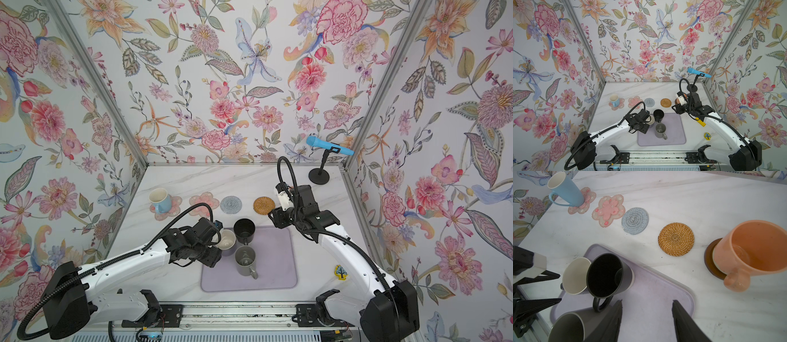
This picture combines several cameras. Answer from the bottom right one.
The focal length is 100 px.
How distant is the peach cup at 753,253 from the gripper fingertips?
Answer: 27.5 centimetres
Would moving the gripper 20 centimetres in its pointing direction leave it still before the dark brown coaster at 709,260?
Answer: no
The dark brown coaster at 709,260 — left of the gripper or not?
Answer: no
